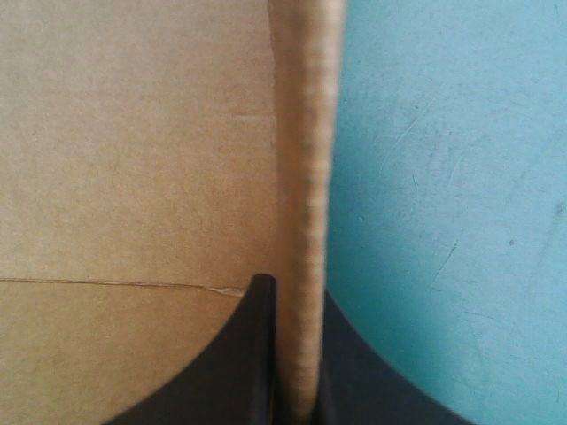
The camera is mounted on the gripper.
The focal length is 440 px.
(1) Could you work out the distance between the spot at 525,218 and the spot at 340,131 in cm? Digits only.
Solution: 14.2
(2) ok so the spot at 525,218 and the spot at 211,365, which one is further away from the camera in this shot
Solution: spot at 525,218
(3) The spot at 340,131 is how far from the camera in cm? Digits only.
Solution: 33.8
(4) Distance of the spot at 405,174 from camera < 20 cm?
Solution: No.
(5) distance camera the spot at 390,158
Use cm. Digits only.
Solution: 32.7
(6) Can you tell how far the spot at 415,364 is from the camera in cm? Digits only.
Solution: 30.7
